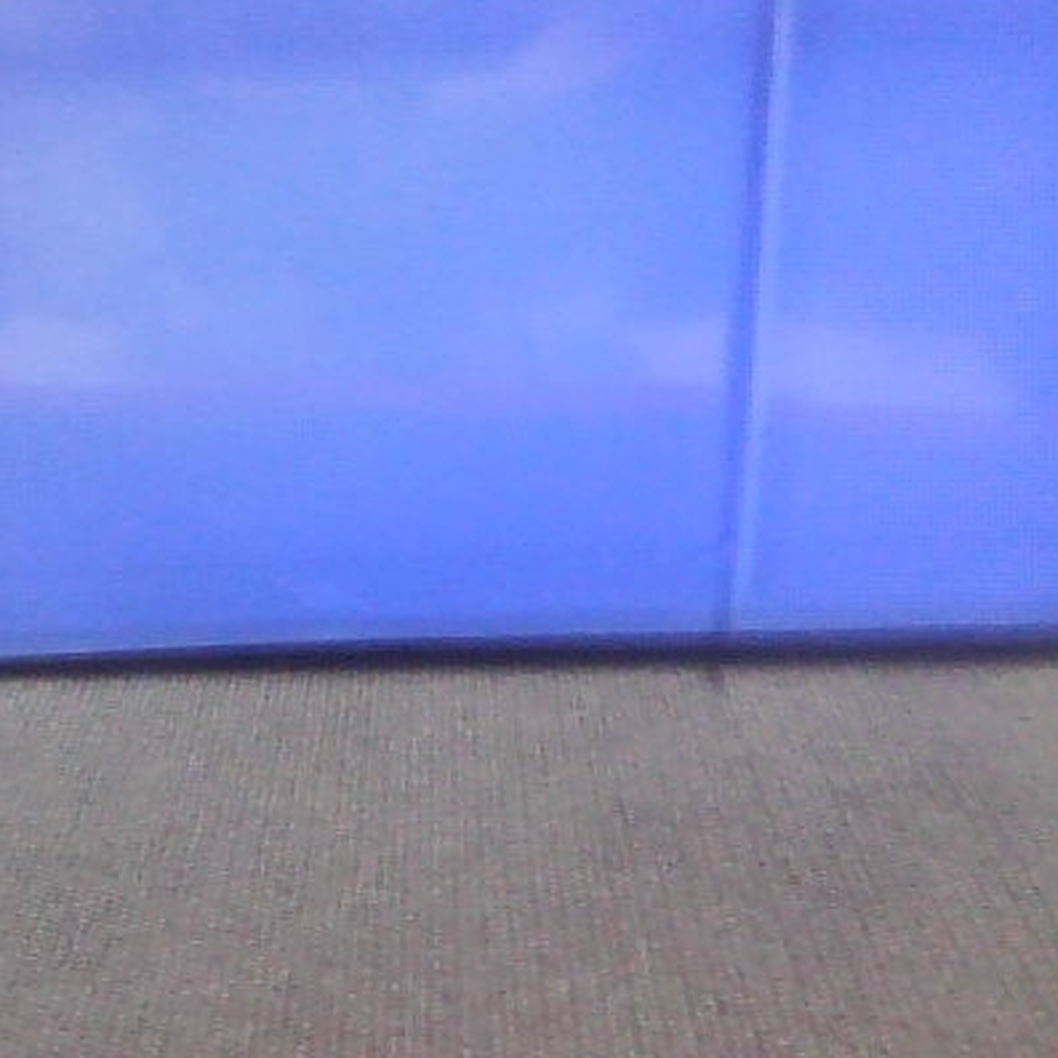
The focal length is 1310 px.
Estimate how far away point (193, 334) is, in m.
0.271
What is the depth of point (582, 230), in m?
0.261
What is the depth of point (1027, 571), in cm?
29.6
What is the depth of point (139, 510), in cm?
29.1
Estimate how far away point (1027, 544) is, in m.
0.293
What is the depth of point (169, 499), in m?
0.289
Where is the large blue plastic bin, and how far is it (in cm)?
(712, 227), 26.1 cm
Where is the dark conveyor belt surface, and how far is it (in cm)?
(1035, 856), 25.5 cm
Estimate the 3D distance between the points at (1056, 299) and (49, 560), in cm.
22.4
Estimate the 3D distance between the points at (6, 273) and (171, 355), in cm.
3.7
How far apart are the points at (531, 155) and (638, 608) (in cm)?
10.9
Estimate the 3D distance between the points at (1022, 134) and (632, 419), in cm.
9.4
